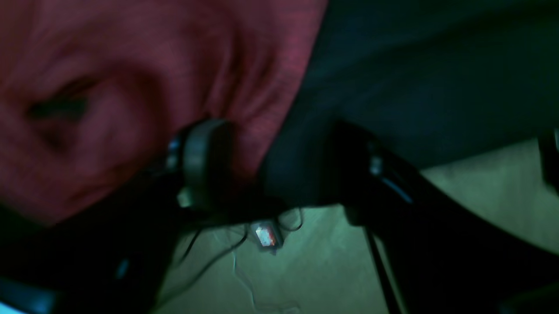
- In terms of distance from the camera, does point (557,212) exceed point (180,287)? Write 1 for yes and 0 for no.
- 0
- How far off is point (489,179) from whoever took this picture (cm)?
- Approximately 77.2cm
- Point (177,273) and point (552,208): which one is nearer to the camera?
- Point (552,208)
